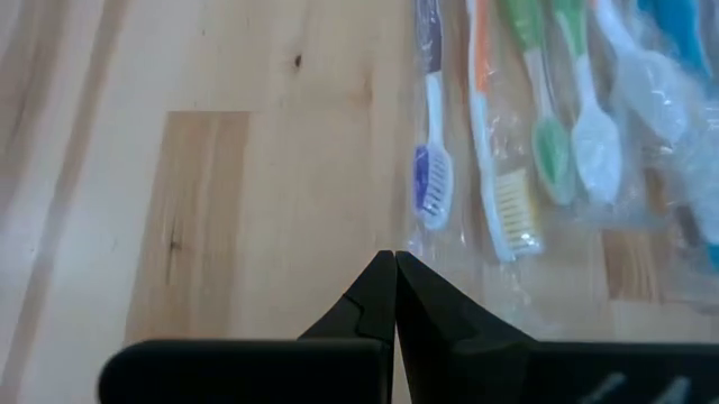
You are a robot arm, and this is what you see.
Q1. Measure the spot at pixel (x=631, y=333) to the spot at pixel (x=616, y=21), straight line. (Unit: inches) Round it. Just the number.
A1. 5

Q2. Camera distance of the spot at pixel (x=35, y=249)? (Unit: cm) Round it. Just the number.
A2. 15

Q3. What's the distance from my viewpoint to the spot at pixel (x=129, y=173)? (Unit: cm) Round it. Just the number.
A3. 15

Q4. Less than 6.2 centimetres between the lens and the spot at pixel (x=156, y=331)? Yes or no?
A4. no

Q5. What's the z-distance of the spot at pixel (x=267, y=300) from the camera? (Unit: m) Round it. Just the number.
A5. 0.14

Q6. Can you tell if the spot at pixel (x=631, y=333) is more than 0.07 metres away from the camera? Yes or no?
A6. yes

